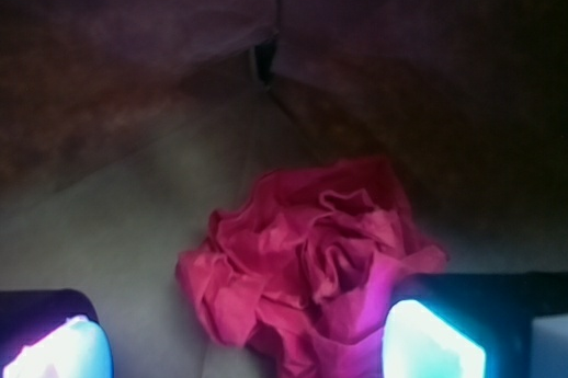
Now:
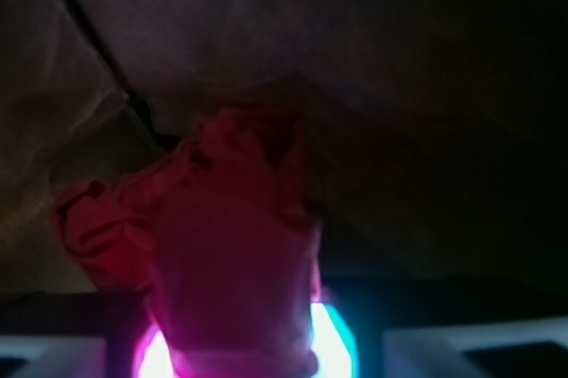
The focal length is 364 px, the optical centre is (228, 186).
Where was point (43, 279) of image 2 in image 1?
[152, 161]
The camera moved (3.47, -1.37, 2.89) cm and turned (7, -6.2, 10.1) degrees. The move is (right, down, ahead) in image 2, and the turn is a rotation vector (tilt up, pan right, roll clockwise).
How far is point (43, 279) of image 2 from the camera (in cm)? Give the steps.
Match in image 1: (152, 161)
Lens distortion: small
Corrected for the turn = (152, 161) rotated by (-7, 6.2, -10.1) degrees = (193, 215)
Parallax in x = 193 - 43 = 150 px
Pixels from centre = 193 - 228 = -35 px
Depth = (focal length * move right - pixels from centre * move ahead) / parallax = (364 * 3.47 - (-35) * 2.89) / 150 = (1263.08 - (-101.15)) / 150 = 1364.23 / 150 = 9.1 cm
